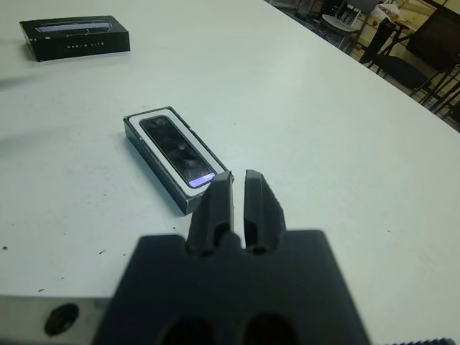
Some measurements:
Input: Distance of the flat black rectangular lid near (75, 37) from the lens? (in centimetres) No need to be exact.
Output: 24 cm, roughly.
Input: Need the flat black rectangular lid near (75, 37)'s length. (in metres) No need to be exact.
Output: It comes to about 0.11 m.
